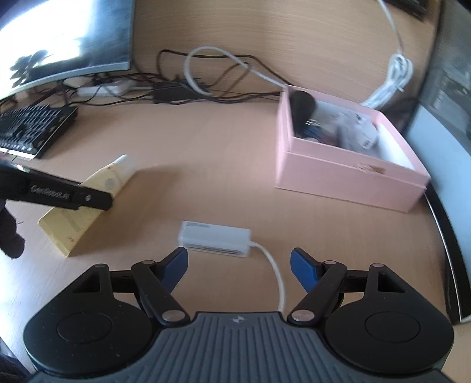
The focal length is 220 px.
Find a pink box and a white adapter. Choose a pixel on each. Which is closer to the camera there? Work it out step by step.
Pink box: at (308, 166), depth ≈ 22.3 cm
White adapter: at (195, 236), depth ≈ 18.7 cm
Compare the depths: 18.7 < 22.3
Answer: white adapter
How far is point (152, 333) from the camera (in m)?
0.047
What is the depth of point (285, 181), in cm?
24.2
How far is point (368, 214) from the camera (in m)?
0.237
